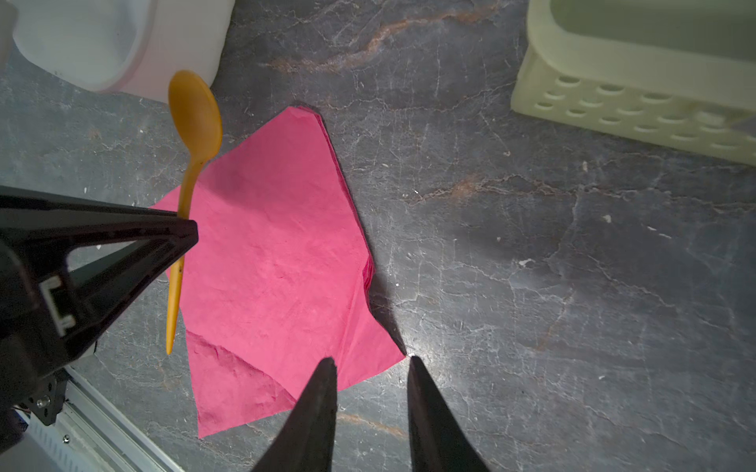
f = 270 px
**If the camera turned toward the spoon at 192,104 and badly overshot, from which edge of the view would the spoon at 192,104 leave, right or left?
a) left
b) right**
b

**If the gripper needs to retreat from the spoon at 192,104, does it go right or left from the camera's viewpoint?
a) left
b) right**
b

